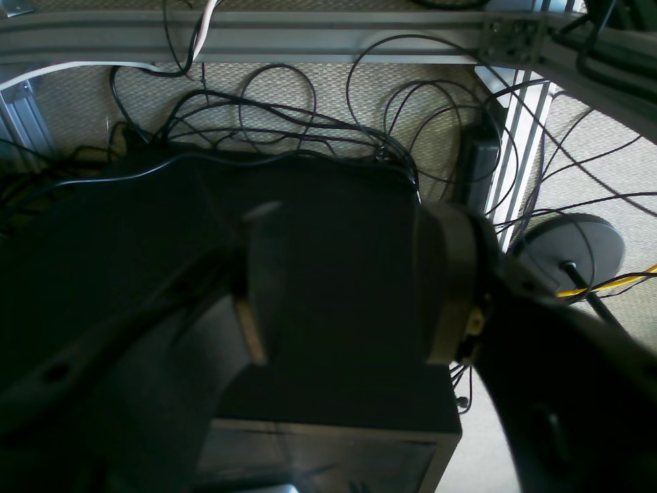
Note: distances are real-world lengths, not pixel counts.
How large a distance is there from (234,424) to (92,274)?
0.233m

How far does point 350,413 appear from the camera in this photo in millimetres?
278

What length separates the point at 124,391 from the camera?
6.6 cm

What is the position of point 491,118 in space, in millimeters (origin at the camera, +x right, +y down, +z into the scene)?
(258, -203, 568)

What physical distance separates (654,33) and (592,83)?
52 mm

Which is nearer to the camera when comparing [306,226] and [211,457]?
[211,457]

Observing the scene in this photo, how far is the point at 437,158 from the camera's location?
66.4 cm

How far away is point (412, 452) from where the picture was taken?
283mm

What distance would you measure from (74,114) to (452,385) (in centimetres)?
75.6

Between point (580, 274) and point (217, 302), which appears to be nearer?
point (217, 302)

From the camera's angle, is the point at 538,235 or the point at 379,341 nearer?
the point at 379,341

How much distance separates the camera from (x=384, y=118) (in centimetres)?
63.8

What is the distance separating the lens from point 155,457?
0.237 feet

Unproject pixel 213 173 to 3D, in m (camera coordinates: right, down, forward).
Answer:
(-0.175, -0.113, 0.597)

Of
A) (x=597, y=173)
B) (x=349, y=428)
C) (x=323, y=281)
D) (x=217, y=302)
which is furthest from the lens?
(x=597, y=173)

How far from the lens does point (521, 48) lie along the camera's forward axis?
468 millimetres

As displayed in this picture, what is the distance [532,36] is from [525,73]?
7.3 centimetres

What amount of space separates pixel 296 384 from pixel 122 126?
0.610m

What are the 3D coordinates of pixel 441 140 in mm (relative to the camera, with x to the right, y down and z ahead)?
(200, -188, 644)

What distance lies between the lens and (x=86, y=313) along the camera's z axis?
359 millimetres

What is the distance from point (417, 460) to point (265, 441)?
12.1 centimetres

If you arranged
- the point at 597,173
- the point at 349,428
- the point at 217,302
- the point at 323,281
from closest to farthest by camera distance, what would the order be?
the point at 217,302 → the point at 349,428 → the point at 323,281 → the point at 597,173

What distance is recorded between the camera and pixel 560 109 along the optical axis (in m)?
0.599
